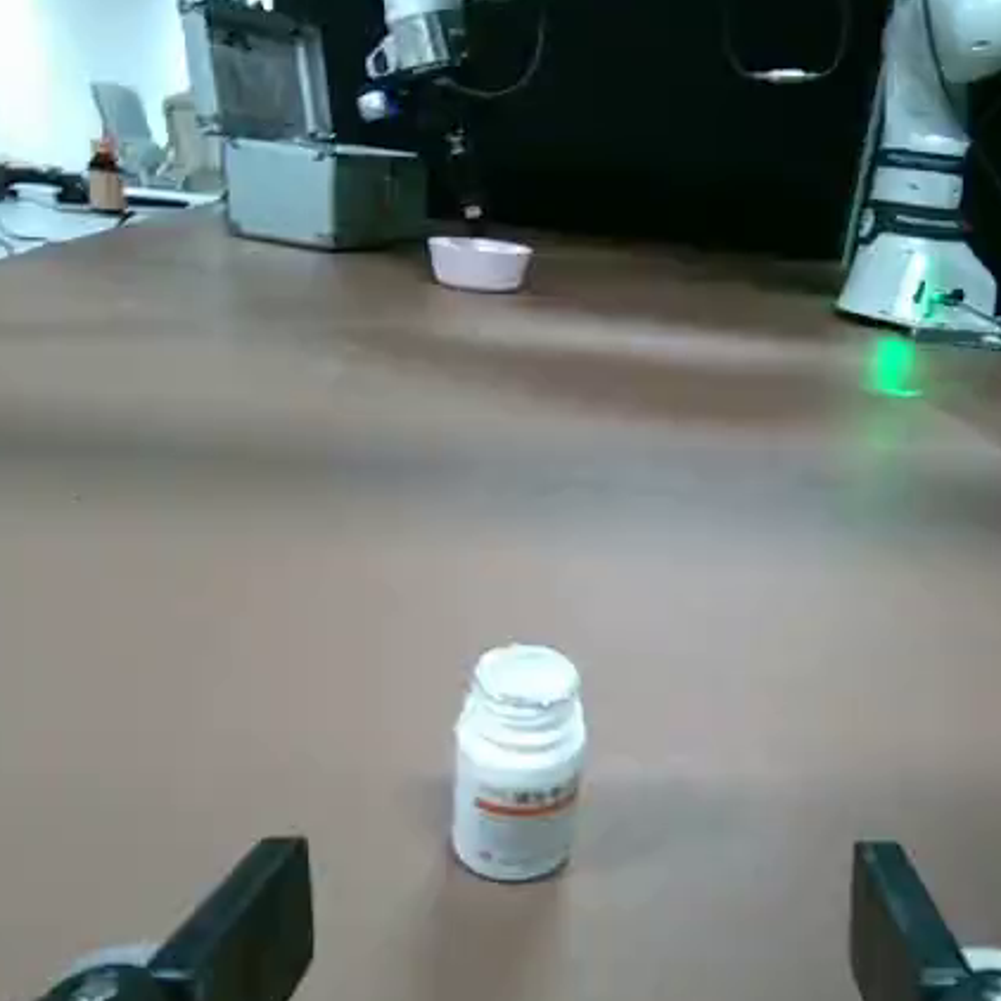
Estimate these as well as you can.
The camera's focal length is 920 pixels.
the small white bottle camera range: 9 inches
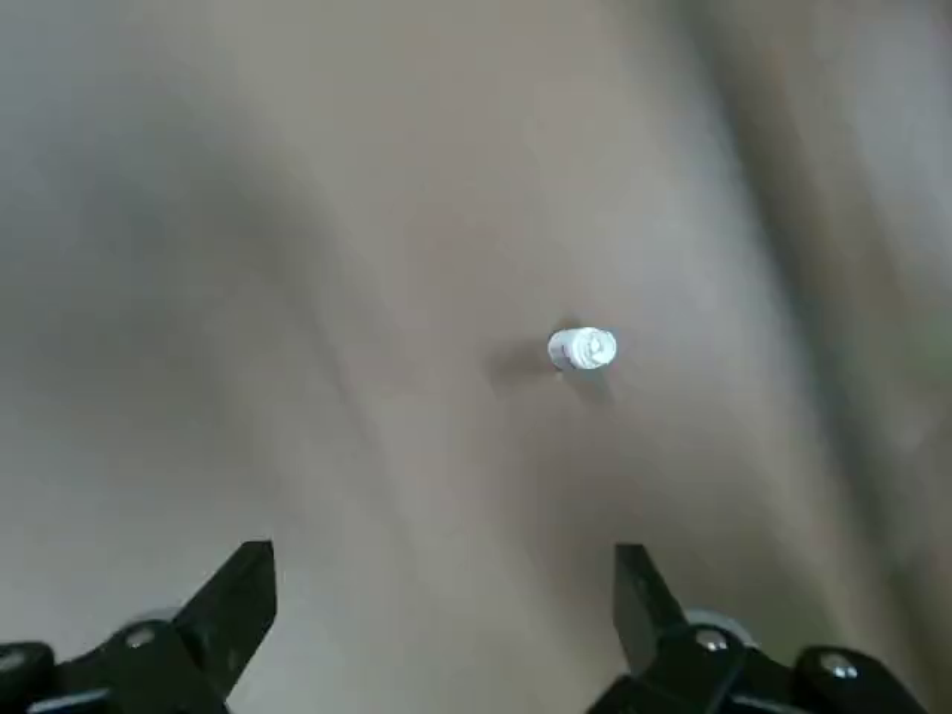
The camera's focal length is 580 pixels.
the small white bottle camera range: 18 inches
